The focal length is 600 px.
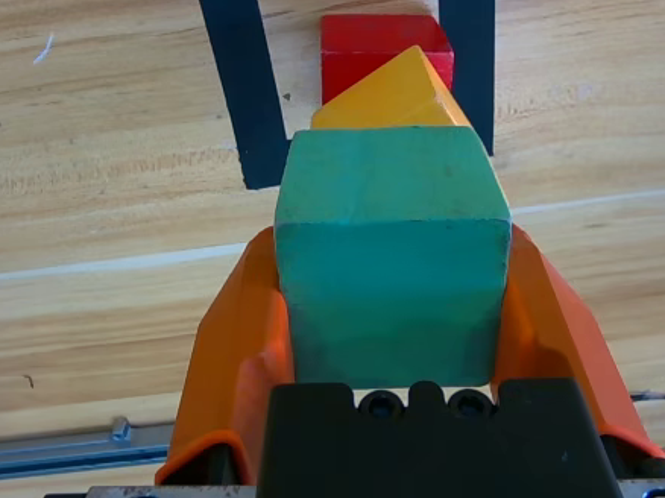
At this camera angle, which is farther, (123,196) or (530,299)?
(123,196)

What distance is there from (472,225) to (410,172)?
0.018 m

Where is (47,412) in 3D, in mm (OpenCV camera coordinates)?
(-155, 88, 332)

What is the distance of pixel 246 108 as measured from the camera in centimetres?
22.6

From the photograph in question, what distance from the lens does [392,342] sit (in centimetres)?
12.1

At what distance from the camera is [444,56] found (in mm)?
174

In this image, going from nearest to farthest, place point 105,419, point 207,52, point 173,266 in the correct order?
point 207,52, point 173,266, point 105,419

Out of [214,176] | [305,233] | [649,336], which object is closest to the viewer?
[305,233]

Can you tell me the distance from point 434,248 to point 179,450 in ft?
0.176

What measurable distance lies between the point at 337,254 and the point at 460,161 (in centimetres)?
3.2

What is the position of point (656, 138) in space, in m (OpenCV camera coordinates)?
(0.132, -0.045, 0.236)

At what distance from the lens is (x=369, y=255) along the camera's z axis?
0.109 metres

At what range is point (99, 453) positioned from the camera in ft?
1.083

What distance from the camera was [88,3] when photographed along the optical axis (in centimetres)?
20.1

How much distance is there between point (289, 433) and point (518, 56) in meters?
0.183

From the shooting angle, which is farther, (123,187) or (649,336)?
(649,336)

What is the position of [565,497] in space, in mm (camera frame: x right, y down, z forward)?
(26, 27, 67)

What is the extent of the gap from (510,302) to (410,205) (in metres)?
0.027

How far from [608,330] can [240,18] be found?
0.233 m

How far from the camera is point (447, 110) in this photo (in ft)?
0.462

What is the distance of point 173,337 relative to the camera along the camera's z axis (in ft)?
0.983

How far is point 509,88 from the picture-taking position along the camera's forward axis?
22.2cm
